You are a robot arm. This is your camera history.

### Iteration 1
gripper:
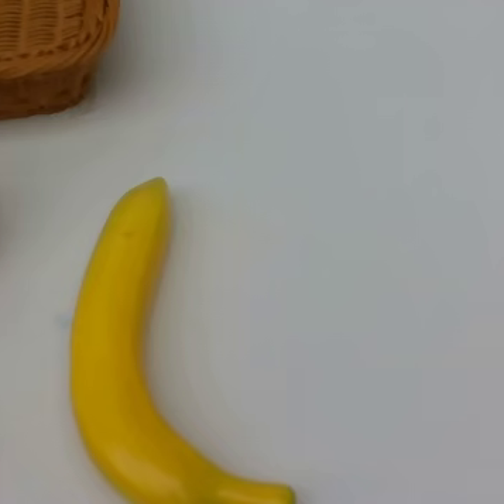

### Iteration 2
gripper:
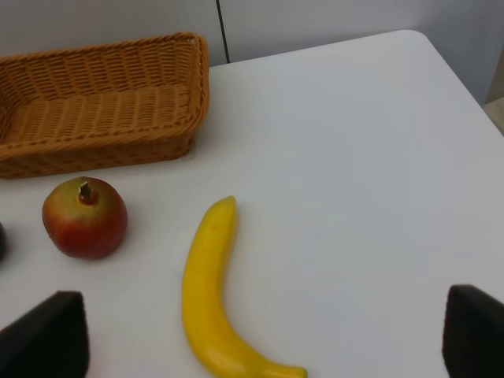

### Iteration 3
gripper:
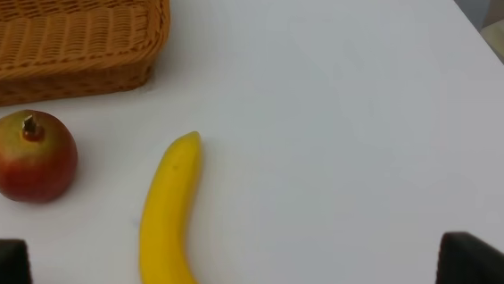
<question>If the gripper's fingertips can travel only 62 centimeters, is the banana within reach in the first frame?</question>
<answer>yes</answer>
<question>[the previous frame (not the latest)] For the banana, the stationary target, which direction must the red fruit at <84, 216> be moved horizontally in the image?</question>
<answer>right</answer>
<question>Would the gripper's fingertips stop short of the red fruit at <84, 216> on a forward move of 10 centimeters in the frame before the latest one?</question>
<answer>yes</answer>
